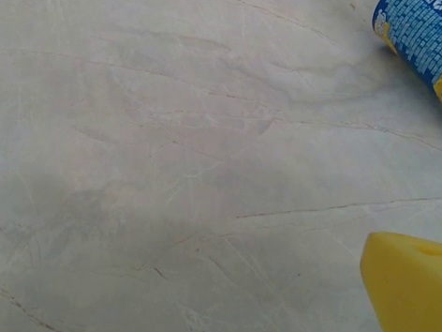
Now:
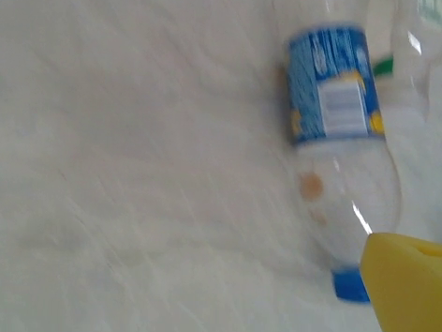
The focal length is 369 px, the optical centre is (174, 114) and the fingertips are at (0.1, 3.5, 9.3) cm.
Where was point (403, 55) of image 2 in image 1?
out of view
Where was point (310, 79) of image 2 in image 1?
[437, 24]
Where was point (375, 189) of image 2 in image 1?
out of view
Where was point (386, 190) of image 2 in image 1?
out of view
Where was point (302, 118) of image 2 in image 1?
out of view
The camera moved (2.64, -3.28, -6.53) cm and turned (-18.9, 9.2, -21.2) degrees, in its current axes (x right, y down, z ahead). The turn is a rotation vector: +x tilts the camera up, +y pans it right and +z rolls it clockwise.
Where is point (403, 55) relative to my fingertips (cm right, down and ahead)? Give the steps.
Match in image 1: out of view, so can't triangulate
Depth by eye ≈ 28.0 cm
Right of the camera ≈ 17.6 cm
Down from the camera ≈ -4.5 cm
From the fingertips = (right, down, depth) − fingertips = (17.6, -4.5, 28.0) − (0.1, 3.5, 9.3) = (17.5, -8.0, 18.7) cm
Between the fingers? no
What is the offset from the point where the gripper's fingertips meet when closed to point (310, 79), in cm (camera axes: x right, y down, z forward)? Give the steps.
Match in image 1: (437, 24)
Lens distortion: small
Without the rotation = (437, 24) rotated by (18.9, -9.2, 21.2) degrees = (412, -4)
Shift in x = 412 − 310 = 102 px
Pixels from centre = 412 − 174 = 238 px
Depth = (focal length × move right − pixels from centre × move ahead) ÷ shift = (369 × 2.64 − 238 × (-6.53)) ÷ 102 = (974.16 − (-1554.14)) ÷ 102 = 2528.3 ÷ 102 = 24.8 cm
Right of the camera = (x − centre x) × depth ÷ focal length = (310 − 174) × 24.8 ÷ 369 = 9.1 cm
Down from the camera = (y − centre y) × depth ÷ focal length = (79 − 114) × 24.8 ÷ 369 = -2.4 cm
From the fingertips = (right, down, depth) − fingertips = (9.1, -2.4, 24.8) − (0.1, 3.5, 9.3) = (9.0, -5.9, 15.5) cm
Between the fingers? no
